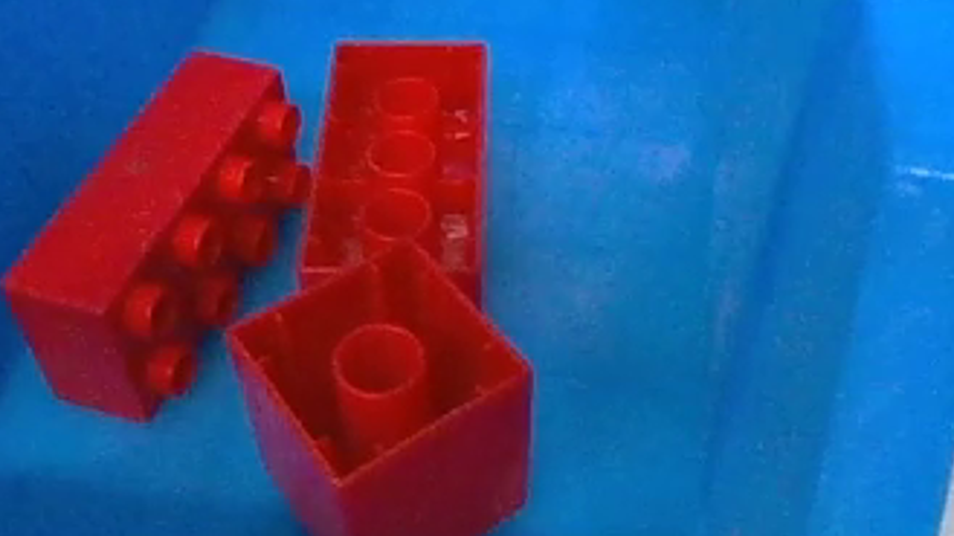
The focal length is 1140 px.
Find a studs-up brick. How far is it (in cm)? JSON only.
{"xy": [117, 294], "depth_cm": 17.7}
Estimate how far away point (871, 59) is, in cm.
10.4
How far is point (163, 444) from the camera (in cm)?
19.5
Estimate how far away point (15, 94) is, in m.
0.193
